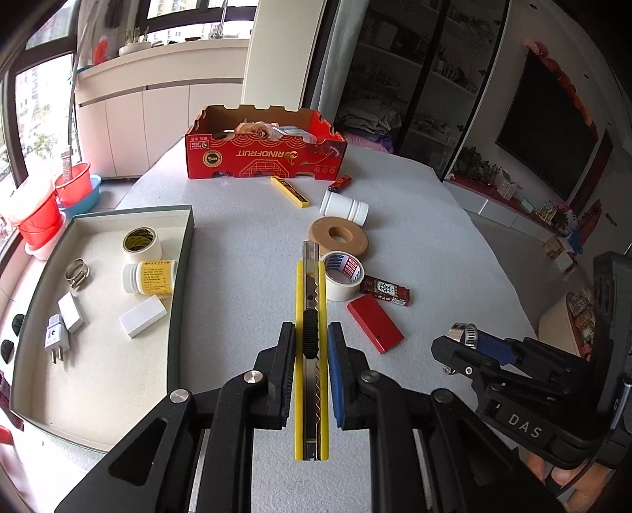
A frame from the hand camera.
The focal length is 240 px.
[request] Which is nearer to us in this shot, the surface at <403, 375> or the surface at <485, 124>?
[reply] surface at <403, 375>
[request] So how far away from us is the surface at <186, 210> in this picture? In centimetres, please. Leave out the unit.
[reply] 27.6
[request] distance from camera to the surface at <323, 344>? In centimetres, please. Leave out the unit.
[reply] 11.2
[request] Estimate the distance that separates the surface at <403, 375> and the surface at <460, 447>. In centimetres, please. Leave out the unit.
[reply] 20.0
